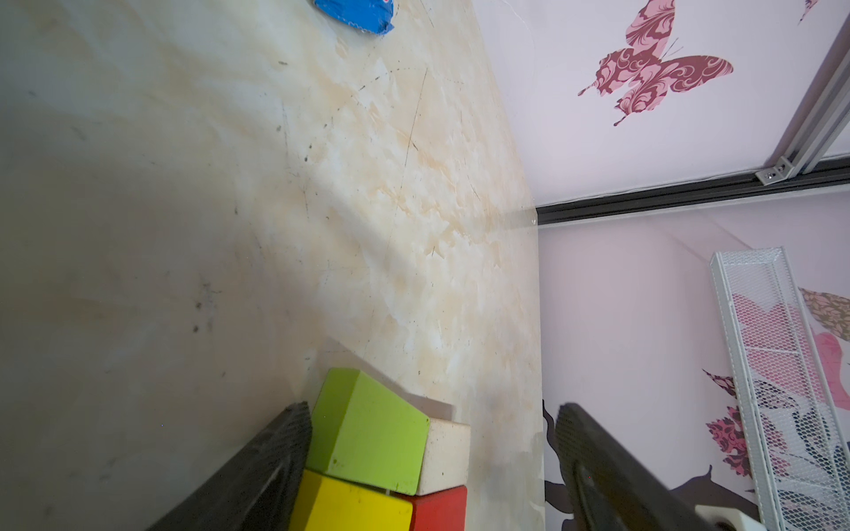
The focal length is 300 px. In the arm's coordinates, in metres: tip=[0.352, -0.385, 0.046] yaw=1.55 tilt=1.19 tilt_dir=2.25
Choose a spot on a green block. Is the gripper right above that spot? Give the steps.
Green block: pixel (368, 428)
Going straight down, the gripper lands at: (376, 412)
Gap right in the image ≈ -0.004 m
Gap up in the image ≈ -0.003 m
Image right, in the arm's axes = (cos(yaw), sin(yaw)) = (cos(1.55), sin(1.55)) = (0.021, 1.000)
Image up, in the arm's axes = (-sin(yaw), cos(yaw)) = (-1.000, 0.021)
Move = gap right · image right + gap up · image up = -0.004 · (0.021, 1.000) + (-0.003) · (-1.000, 0.021) = (0.003, -0.004) m
Target = tip + move = (0.352, -0.385) + (0.003, -0.004) = (0.355, -0.389) m
Length of the move = √(0.003² + (-0.004)²) = 0.005 m
Lined up (within 0.02 m)? 0.005 < 0.02, so yes
